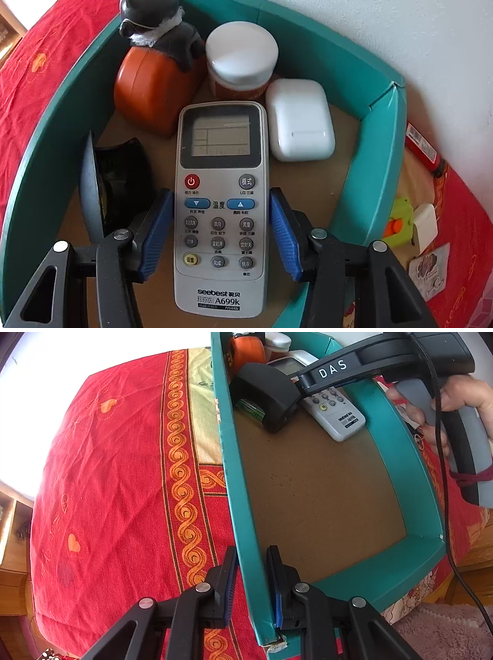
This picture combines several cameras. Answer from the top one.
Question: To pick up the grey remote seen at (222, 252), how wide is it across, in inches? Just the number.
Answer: 2.0

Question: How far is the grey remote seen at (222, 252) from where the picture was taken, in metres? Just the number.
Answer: 0.101

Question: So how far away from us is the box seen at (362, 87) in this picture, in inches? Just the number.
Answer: 4.3

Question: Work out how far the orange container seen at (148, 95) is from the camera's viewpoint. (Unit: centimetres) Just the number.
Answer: 10.2

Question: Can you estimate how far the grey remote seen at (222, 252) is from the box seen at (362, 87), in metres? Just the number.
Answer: 0.126

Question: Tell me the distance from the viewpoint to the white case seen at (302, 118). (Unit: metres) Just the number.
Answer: 0.118

